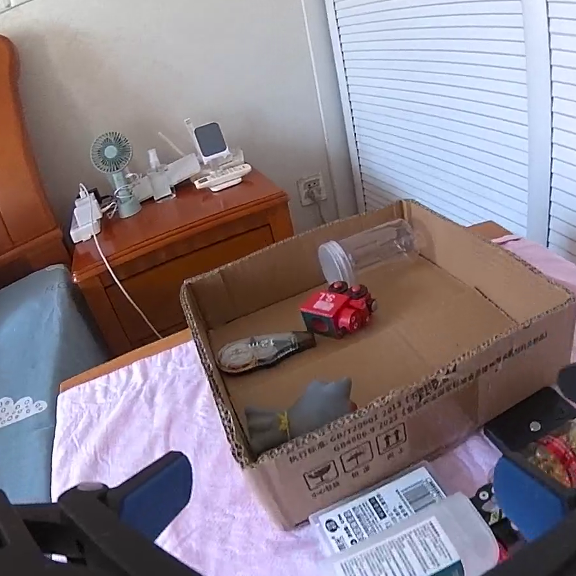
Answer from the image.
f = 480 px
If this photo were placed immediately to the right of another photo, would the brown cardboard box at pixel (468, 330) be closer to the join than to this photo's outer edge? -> no
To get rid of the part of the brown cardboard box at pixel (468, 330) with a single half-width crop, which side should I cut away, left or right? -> right
